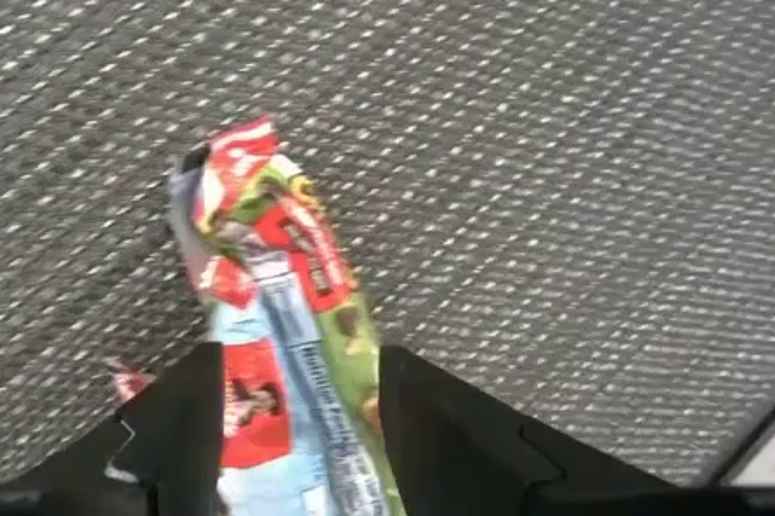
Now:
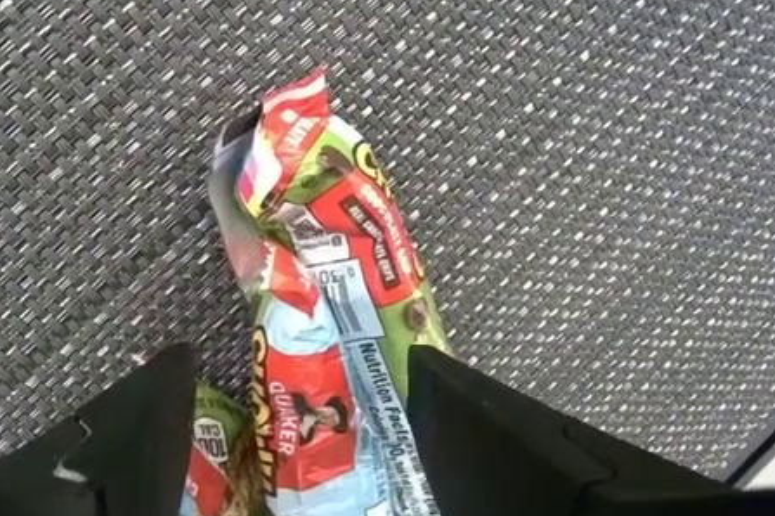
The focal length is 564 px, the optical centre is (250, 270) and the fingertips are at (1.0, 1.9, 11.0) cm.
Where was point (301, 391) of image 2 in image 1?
[239, 378]
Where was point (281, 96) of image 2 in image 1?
[230, 137]
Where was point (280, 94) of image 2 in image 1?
[228, 135]
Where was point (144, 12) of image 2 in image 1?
[123, 71]
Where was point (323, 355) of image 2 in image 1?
[254, 345]
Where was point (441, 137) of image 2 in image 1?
[378, 175]
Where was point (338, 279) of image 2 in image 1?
[282, 290]
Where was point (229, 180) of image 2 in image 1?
[187, 205]
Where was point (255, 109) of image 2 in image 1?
[205, 146]
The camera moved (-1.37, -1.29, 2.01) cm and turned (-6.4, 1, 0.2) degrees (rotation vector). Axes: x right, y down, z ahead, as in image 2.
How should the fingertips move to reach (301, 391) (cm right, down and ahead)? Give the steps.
Match in image 1: (239, 378)
Lens distortion: small
Corrected for the turn = (239, 378) rotated by (6.4, -1, -0.2) degrees = (230, 314)
Disparity in y = 314 − 391 = -77 px
Pixels from centre = 314 − 270 = 44 px
Depth = (focal length × move down − pixels from centre × move ahead) ÷ disparity = (564 × (-1.29) − 44 × 2.01) ÷ (-77) = (-727.56 − 88.44) ÷ (-77) = -816 ÷ (-77) = 10.6 cm
Right of the camera = (x − centre x) × depth ÷ focal length = (301 − 250) × 10.6 ÷ 564 = 1.0 cm
Down from the camera = (y − centre y) × depth ÷ focal length = (391 − 270) × 10.6 ÷ 564 = 2.3 cm
From the fingertips = (right, down, depth) − fingertips = (1.0, 2.3, 10.6) − (1.0, 1.9, 11.0) = (0.0, 0.4, -0.4) cm
Between the fingers? yes
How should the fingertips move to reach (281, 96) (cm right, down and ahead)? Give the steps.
Match in image 1: (230, 137)
Lens distortion: small
Corrected for the turn = (230, 137) rotated by (6.4, -1, -0.2) degrees = (219, 68)
Disparity in x = 219 − 281 = -62 px
Pixels from centre = 219 − 250 = -31 px
Depth = (focal length × move right − pixels from centre × move ahead) ÷ disparity = (564 × (-1.37) − (-31) × 2.01) ÷ (-62) = (-772.68 − (-62.31)) ÷ (-62) = -710.37 ÷ (-62) = 11.5 cm
Right of the camera = (x − centre x) × depth ÷ focal length = (281 − 250) × 11.5 ÷ 564 = 0.6 cm
Down from the camera = (y − centre y) × depth ÷ focal length = (96 − 270) × 11.5 ÷ 564 = -3.5 cm
From the fingertips = (right, down, depth) − fingertips = (0.6, -3.5, 11.5) − (1.0, 1.9, 11.0) = (-0.4, -5.4, 0.5) cm
Between the fingers? no
